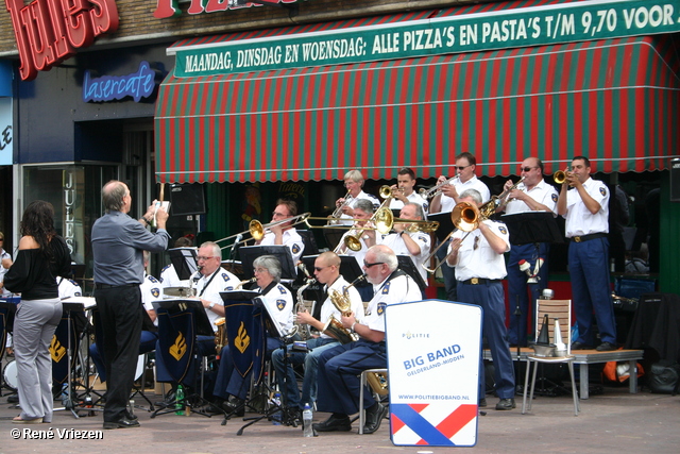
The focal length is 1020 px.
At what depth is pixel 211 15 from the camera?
1585cm

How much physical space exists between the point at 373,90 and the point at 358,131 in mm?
587

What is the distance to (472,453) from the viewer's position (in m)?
7.69

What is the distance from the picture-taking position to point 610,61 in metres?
11.6

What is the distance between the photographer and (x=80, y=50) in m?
17.2

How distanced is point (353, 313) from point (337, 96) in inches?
221

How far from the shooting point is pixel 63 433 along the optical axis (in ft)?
30.1

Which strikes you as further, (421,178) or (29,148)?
(29,148)

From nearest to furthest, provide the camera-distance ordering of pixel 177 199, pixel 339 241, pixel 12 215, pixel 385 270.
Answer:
1. pixel 385 270
2. pixel 339 241
3. pixel 177 199
4. pixel 12 215

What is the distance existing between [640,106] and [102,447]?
6.86 metres

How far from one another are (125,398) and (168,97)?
24.4 ft

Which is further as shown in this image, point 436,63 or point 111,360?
point 436,63

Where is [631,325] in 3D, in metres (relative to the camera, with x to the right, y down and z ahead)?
(3.22, 1.09, 11.23)

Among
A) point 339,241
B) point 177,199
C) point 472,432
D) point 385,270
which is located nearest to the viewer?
point 472,432

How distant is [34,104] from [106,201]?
32.0 ft

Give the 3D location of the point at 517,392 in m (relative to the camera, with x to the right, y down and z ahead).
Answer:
(1.96, 1.82, 11.16)

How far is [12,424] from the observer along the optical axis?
32.2ft

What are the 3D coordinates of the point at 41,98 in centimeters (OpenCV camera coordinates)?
(-533, -230, 1817)

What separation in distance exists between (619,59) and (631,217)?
2145 millimetres

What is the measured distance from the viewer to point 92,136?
59.0 ft

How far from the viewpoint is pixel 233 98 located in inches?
599

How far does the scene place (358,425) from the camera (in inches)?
366

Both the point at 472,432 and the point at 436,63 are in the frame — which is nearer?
the point at 472,432
